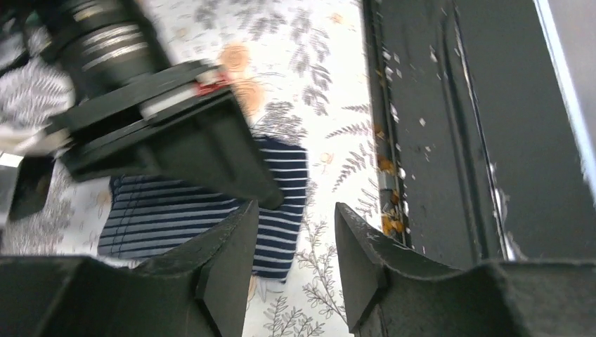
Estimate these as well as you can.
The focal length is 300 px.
lateral delta fingertips to the striped cloth at (164, 210)
Roughly is fine. -> 10 centimetres to the left
How far must the end effector move forward until its tips are level with the striped cloth at (164, 210)? Roughly is fine. -> 5 centimetres
